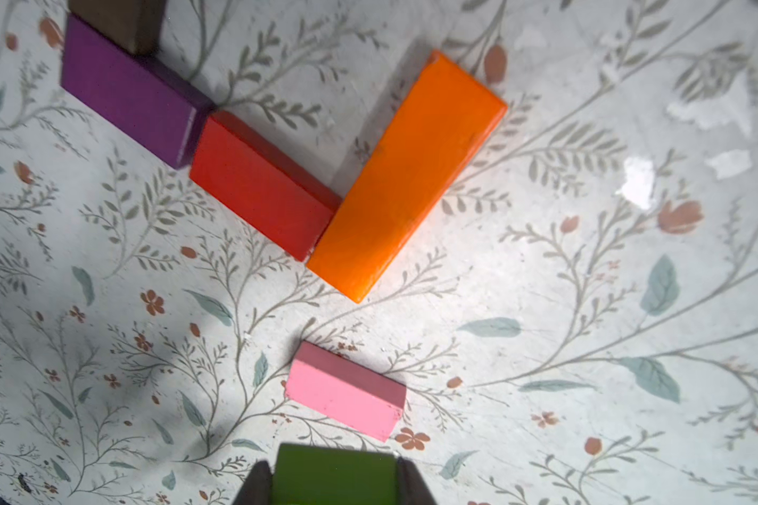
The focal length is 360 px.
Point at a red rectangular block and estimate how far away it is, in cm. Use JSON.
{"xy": [242, 168], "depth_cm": 14.5}
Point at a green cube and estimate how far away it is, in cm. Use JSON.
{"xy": [335, 488], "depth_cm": 8.2}
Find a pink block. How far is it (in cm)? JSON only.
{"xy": [331, 383], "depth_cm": 18.5}
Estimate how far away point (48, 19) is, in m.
0.154
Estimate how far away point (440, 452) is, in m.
0.206
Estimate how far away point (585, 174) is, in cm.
12.6
